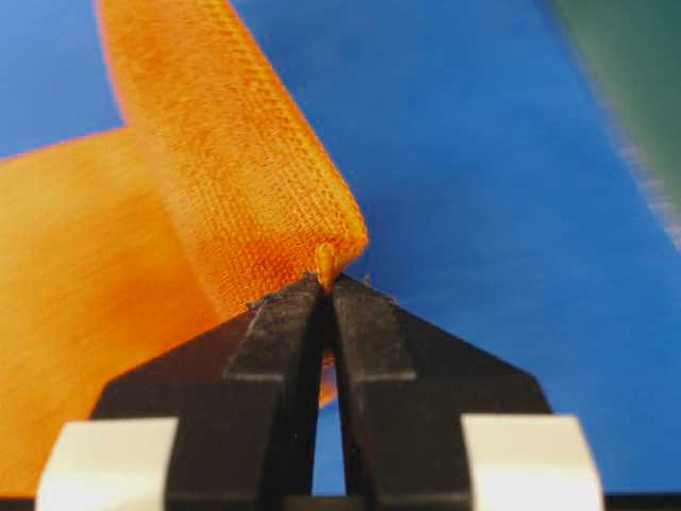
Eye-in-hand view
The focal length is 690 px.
1. How far from the camera would you say the surface at (x=410, y=254) is? No need to be exact.
305 millimetres
2. For this image, determine the depth of the surface at (x=675, y=85). No need to be exact.
346 millimetres
3. What depth would a depth sensor at the camera report for the surface at (x=394, y=79)? No need to be exact.
335 millimetres
4. quick q: the surface at (x=429, y=77) under 200 millimetres from the cam?
No
5. Report the depth value at the surface at (x=487, y=35). No need to be exact.
347 millimetres
6. What is the true 3D distance from the surface at (x=383, y=250) to the surface at (x=632, y=195)? No need to be exact.
122 millimetres
7. Please determine how far apart the surface at (x=675, y=85) and the surface at (x=410, y=254) are. No need to be exact.
166 millimetres
8. How much distance separates the camera from the surface at (x=383, y=250)? No need to be exact.
305 millimetres
